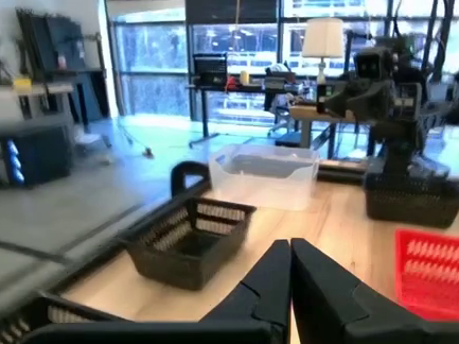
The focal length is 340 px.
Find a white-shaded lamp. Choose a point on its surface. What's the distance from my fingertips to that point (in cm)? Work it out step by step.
Where the fingertips would meet: at (288, 254), depth ~ 11.0 cm
White-shaded lamp: at (322, 46), depth ~ 195.2 cm
Ahead = object depth - fingertip depth = 195.2 - 11.0 = 184.2 cm
Right of the fingertips ~ 36.8 cm
Down from the fingertips ~ -86.5 cm
Distance = sqrt(ahead**2 + right**2 + down**2) = sqrt(184.2**2 + 36.8**2 + (-86.5)**2) = 206.8 cm
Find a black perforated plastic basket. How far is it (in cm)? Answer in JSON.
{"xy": [415, 201], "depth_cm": 54.8}
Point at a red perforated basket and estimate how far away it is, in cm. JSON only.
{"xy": [457, 280], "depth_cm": 40.9}
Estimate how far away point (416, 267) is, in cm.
42.5
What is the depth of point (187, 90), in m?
4.97
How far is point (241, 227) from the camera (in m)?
0.45
